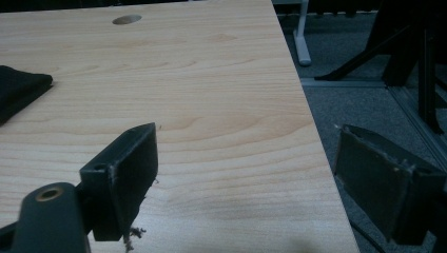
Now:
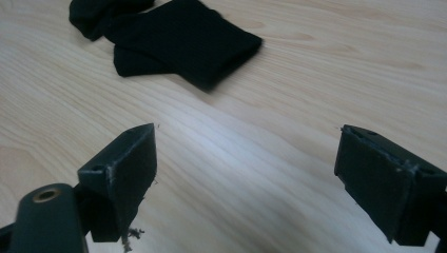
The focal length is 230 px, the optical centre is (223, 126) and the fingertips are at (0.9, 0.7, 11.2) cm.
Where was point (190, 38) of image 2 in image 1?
out of view
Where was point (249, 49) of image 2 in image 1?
[37, 84]
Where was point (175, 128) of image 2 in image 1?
out of view
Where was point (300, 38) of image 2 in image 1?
[89, 68]
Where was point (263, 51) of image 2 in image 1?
[56, 84]
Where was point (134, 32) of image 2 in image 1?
out of view
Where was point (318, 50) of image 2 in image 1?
[102, 72]
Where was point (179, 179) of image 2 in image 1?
out of view
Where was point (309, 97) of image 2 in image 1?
[91, 101]
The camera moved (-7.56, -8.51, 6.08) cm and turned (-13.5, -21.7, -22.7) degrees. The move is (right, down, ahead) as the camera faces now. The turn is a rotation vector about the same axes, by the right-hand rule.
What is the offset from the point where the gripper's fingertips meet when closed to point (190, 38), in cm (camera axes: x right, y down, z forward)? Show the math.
Match in image 1: out of view, so can't triangulate
Estimated depth ≈ 19.8 cm
Right of the camera = (x - centre x) · depth / focal length = (190 - 223) · 19.8 / 230 = -2.8 cm
Down from the camera = (y - centre y) · depth / focal length = (38 - 126) · 19.8 / 230 = -7.6 cm
From the fingertips = (right, down, depth) - fingertips = (-2.8, -7.6, 19.8) - (0.9, 0.7, 11.2) = (-3.7, -8.3, 8.6) cm
Between the fingers? no
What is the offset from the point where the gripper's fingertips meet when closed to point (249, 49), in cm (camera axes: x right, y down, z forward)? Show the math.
Match in image 1: (37, 84)
Lens distortion: small
Without the rotation = (37, 84) rotated by (13.5, 21.7, 22.7) degrees = (175, -10)
Shift in x = 175 - 249 = -74 px
Pixels from centre = 175 - 223 = -48 px
Depth = (focal length · move right - pixels from centre · move ahead) / shift = (230 · (-7.56) - (-48) · 6.08) / (-74) = (-1738.8 - (-291.84)) / (-74) = -1446.96 / (-74) = 19.6 cm
Right of the camera = (x - centre x) · depth / focal length = (249 - 223) · 19.6 / 230 = 2.2 cm
Down from the camera = (y - centre y) · depth / focal length = (49 - 126) · 19.6 / 230 = -6.6 cm
From the fingertips = (right, down, depth) - fingertips = (2.2, -6.6, 19.6) - (0.9, 0.7, 11.2) = (1.3, -7.3, 8.4) cm
Between the fingers? no
